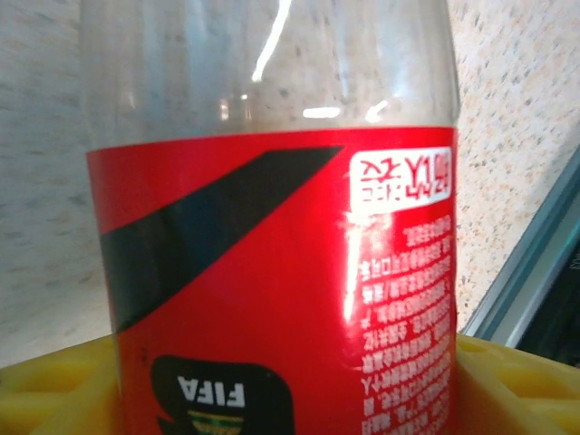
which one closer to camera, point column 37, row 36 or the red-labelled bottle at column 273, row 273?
The red-labelled bottle at column 273, row 273.

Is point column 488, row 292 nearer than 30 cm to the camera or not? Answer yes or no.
Yes.

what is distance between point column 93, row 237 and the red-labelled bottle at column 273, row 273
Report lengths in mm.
92 mm.

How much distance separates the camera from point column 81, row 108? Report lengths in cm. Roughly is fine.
11 cm.

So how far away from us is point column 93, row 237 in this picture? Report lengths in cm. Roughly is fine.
12 cm.

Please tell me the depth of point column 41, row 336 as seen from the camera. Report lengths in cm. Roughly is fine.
11 cm.

